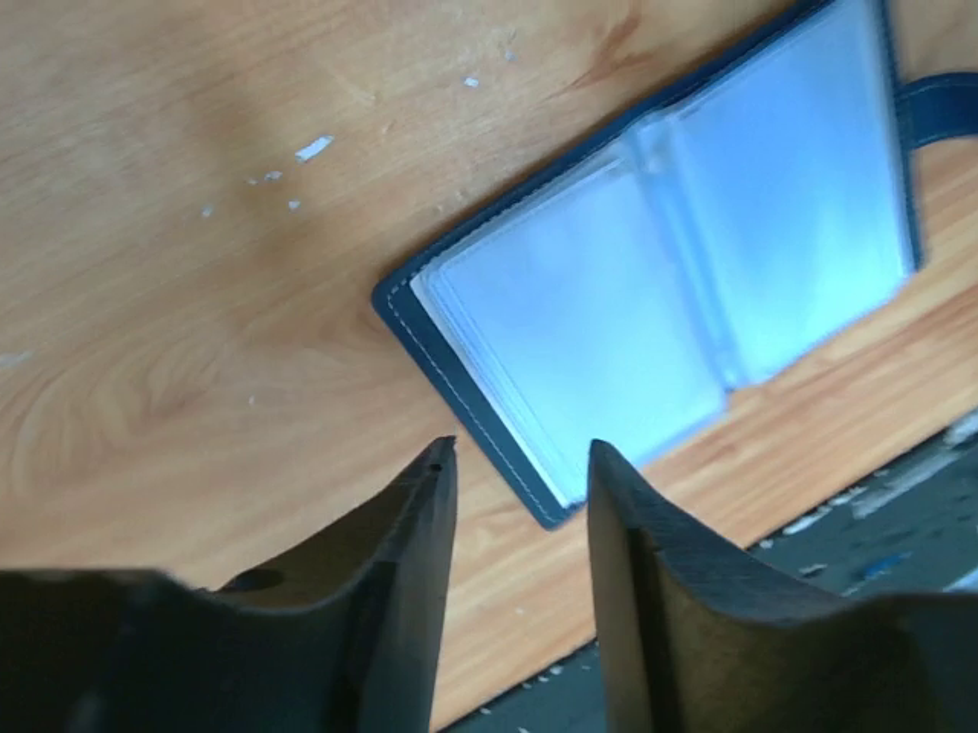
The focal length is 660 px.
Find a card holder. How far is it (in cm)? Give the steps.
Position in the image: (706, 240)
Edge pixels: (456, 413), (944, 75)
Apparent size = √((944 − 456)² + (413 − 75)²) = 594 px
Real size ≈ 17.3 cm
Depth = focal length × real size / apparent size = 660 × 17.3 / 594 = 19.2 cm
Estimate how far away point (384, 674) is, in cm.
7.4
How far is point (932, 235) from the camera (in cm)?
22.9
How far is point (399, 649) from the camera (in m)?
0.083
